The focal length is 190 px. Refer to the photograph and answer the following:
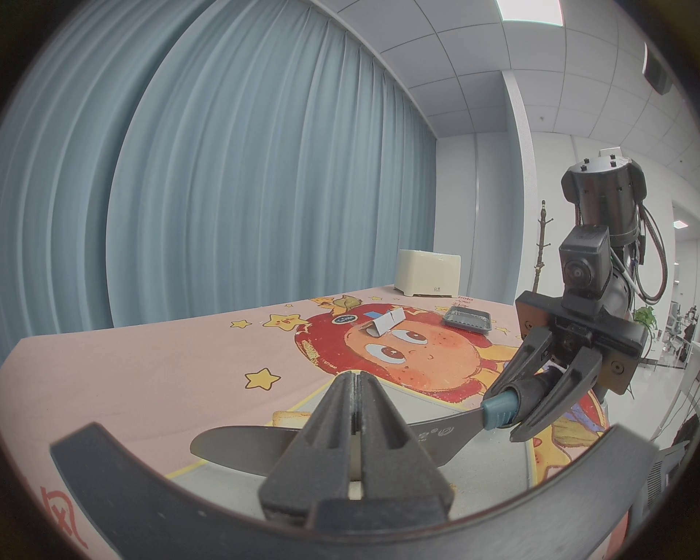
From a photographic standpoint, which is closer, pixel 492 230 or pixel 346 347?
pixel 346 347

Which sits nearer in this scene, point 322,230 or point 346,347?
point 346,347

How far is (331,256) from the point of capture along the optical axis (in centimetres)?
118.3

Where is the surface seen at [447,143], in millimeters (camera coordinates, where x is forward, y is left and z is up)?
(2269, -1464, 2039)

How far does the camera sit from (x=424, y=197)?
7.087 feet

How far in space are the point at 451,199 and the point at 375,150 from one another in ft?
5.352

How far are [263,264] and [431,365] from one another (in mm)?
842

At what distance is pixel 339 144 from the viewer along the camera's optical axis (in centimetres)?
107.5

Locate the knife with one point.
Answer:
(234,446)

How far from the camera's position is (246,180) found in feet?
2.405

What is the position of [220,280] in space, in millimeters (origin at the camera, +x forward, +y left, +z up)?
(717, 547, -3)

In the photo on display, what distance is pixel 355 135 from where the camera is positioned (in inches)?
45.41

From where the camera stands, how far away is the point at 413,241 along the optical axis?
6.786 ft

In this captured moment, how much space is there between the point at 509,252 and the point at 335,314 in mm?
2680

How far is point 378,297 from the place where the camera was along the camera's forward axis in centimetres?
58.2

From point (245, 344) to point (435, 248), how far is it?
9.210ft

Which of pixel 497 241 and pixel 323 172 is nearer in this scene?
pixel 323 172

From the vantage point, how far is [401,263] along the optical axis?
0.674 m
